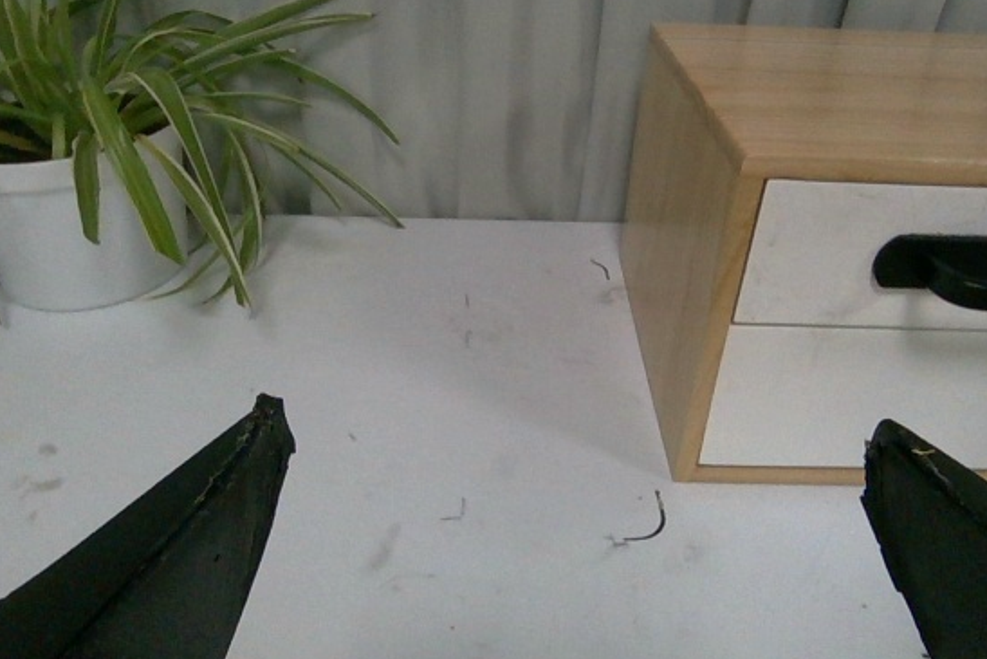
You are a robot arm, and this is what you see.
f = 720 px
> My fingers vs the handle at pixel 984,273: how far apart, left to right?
Roughly 21.1 centimeters to the right.
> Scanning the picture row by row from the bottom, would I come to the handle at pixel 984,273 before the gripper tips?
No.
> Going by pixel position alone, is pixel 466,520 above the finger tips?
No.
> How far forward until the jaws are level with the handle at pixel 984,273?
About 20.0 centimeters, forward only.
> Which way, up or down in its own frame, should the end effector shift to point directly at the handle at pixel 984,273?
It's down.
